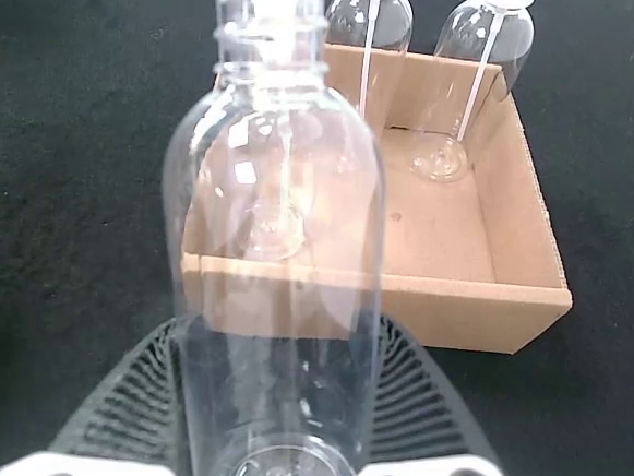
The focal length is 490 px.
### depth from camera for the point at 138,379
99 millimetres

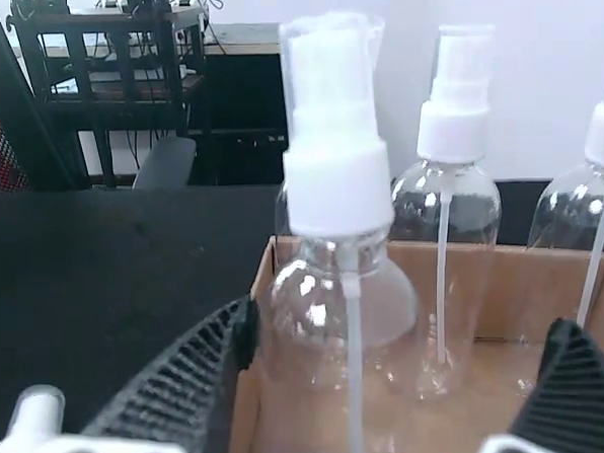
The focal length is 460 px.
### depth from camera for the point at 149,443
80 millimetres

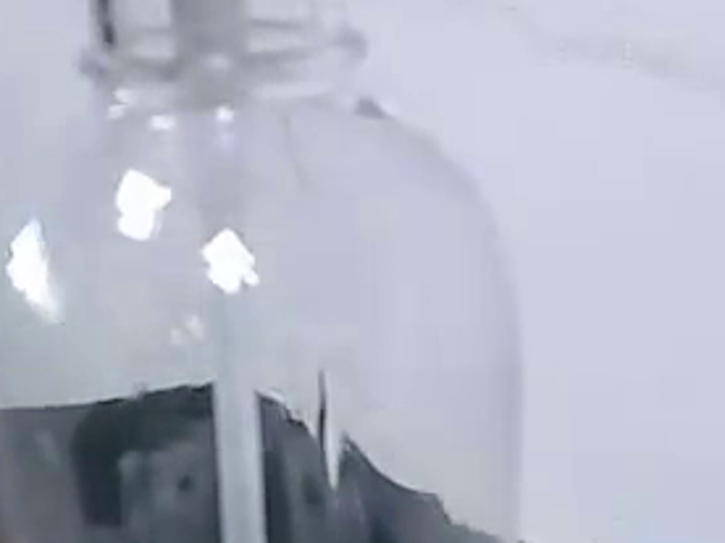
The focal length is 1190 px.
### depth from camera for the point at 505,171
518 millimetres

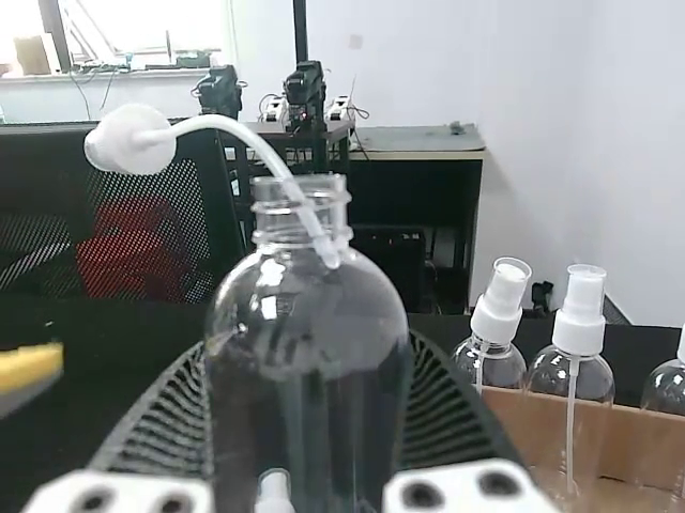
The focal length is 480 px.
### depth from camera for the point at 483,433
90 millimetres

